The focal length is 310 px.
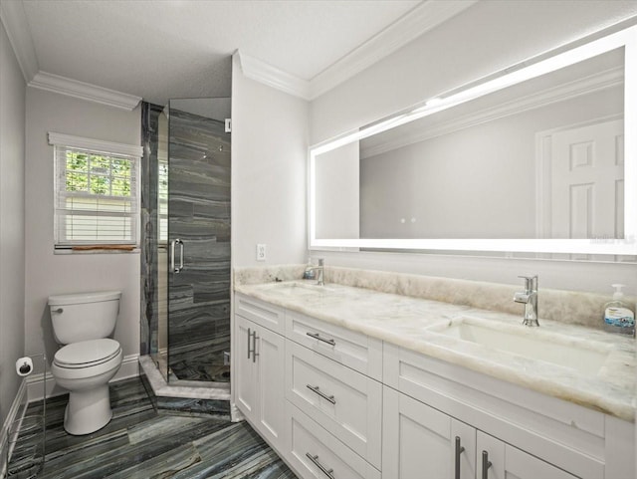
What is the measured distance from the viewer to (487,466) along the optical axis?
78 centimetres

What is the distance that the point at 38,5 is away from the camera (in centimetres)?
160

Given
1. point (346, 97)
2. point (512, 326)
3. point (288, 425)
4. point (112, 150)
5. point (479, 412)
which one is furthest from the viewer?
point (112, 150)

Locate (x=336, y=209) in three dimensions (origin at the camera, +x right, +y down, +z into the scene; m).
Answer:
(0.13, -0.22, 2.24)

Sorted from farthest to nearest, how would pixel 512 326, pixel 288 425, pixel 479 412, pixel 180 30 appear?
pixel 180 30 → pixel 288 425 → pixel 512 326 → pixel 479 412

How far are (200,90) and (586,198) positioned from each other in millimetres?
2649

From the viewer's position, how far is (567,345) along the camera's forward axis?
997 mm

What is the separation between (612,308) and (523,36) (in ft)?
3.67

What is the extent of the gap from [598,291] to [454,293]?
1.74 ft

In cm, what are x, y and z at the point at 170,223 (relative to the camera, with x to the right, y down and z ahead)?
(-116, -12, 241)

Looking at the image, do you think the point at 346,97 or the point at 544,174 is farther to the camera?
the point at 346,97

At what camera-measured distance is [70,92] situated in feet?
7.89

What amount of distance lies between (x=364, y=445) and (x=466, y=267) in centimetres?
91

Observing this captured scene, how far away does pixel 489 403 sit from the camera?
0.79 meters

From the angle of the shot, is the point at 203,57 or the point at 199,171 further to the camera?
the point at 199,171

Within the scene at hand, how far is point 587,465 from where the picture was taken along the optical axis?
638mm

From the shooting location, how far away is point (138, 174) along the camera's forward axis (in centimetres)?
275

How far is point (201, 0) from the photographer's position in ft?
5.17

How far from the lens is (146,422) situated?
2016 millimetres

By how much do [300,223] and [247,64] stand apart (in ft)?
3.78

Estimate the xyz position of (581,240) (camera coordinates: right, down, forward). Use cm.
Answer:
(98, 0, 115)

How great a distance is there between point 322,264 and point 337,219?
34 centimetres

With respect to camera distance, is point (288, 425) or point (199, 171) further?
point (199, 171)
